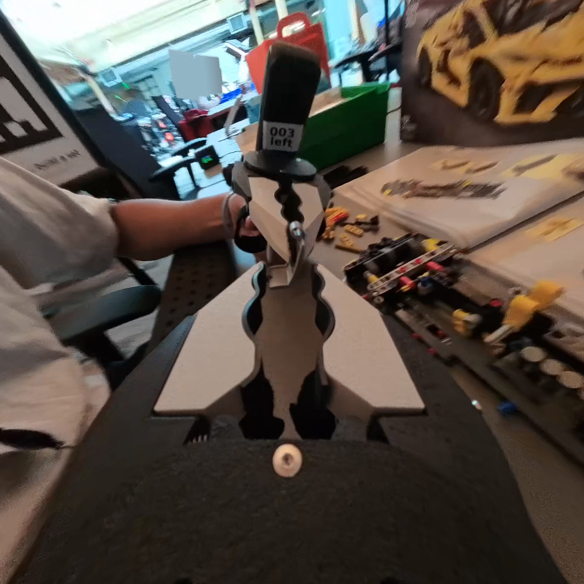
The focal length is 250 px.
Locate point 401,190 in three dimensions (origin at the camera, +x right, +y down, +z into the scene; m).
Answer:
(0.163, -0.151, 0.366)

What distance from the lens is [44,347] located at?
0.232 metres

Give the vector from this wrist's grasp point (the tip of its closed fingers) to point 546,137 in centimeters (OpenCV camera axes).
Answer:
(32.0, -17.9, 15.5)

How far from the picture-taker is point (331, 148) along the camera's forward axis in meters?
0.508

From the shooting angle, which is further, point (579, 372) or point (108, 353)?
point (108, 353)

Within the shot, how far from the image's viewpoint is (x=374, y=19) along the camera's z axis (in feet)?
8.760

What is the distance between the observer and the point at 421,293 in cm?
20.3

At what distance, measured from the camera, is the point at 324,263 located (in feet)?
0.988

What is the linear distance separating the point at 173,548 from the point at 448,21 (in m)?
0.570

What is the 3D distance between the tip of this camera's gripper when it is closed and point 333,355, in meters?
0.084

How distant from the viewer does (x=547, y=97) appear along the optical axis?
289mm

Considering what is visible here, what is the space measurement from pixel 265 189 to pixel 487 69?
37.6 cm

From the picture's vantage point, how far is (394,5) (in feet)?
11.302

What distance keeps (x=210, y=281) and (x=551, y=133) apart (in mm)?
457

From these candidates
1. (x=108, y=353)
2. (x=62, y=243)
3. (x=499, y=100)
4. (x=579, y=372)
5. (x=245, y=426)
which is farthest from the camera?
(x=108, y=353)

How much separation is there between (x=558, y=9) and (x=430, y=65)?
16.3cm

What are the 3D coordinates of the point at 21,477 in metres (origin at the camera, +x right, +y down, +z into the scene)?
(-0.194, 0.133, 0.176)

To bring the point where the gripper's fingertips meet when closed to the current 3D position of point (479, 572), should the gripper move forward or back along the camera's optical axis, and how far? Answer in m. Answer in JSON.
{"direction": "back", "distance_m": 0.115}

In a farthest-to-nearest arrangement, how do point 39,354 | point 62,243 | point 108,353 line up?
1. point 108,353
2. point 62,243
3. point 39,354

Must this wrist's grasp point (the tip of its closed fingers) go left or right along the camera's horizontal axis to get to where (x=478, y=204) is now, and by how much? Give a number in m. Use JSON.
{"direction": "right", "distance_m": 0.209}

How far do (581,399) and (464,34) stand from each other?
0.463 m

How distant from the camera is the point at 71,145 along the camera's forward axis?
1.664 feet

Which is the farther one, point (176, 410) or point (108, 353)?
point (108, 353)

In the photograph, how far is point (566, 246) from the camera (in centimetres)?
21.0

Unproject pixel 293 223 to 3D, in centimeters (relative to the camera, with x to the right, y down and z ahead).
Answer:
(0.1, -4.4, 15.5)

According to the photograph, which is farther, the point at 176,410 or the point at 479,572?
the point at 176,410

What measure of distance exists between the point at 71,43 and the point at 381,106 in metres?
6.711
